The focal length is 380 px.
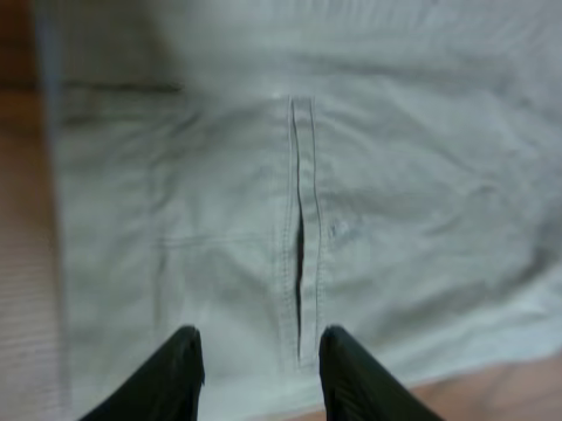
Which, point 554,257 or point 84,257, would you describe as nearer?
point 84,257

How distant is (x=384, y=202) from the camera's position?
0.810 feet

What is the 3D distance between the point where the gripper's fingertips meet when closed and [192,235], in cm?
10.3

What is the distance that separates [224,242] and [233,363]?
2.68 inches

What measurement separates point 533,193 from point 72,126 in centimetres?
34.5

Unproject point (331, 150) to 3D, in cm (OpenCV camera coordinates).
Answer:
(2.9, -3.5, 22.3)

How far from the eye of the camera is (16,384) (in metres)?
0.157

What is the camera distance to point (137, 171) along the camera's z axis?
172 millimetres

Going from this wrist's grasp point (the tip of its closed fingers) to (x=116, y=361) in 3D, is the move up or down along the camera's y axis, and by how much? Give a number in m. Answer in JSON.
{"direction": "down", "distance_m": 0.038}

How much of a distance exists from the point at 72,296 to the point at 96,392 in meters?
0.049

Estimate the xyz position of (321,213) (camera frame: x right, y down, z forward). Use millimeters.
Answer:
(23, 2, 224)

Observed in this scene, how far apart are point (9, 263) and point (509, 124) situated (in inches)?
13.27

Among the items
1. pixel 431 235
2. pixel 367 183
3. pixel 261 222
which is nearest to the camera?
pixel 261 222

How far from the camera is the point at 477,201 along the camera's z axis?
29.1 centimetres

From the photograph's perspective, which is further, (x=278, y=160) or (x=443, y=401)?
(x=443, y=401)

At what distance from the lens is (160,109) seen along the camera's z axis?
0.174 meters

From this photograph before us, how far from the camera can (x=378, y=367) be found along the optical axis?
69 millimetres

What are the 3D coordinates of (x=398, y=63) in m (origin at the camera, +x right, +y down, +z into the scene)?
(0.073, -0.092, 0.240)

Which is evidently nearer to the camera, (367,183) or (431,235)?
(367,183)

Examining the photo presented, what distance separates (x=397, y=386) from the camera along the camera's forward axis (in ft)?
0.206

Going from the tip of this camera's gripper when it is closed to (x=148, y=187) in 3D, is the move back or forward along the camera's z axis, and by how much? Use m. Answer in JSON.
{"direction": "forward", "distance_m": 0.080}

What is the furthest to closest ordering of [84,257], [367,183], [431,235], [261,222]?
[431,235], [367,183], [261,222], [84,257]

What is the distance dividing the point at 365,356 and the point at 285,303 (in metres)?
0.148

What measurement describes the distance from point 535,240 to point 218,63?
307mm

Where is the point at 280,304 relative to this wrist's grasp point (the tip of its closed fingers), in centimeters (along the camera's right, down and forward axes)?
(0.5, 2.0, 12.3)

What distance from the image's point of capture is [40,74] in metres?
0.149

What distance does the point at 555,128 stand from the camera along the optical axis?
331mm
